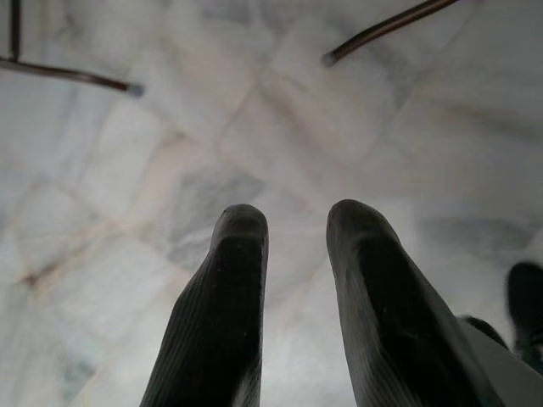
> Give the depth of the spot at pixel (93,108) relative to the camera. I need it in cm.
About 78.7 cm from the camera.
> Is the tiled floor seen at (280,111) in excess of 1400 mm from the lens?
nope
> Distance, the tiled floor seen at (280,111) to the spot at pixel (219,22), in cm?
About 26.4 cm.
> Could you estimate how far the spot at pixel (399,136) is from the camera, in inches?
Around 24.6 in.
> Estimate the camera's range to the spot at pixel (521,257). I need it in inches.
About 22.6 in.
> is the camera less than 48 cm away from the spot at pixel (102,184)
nope
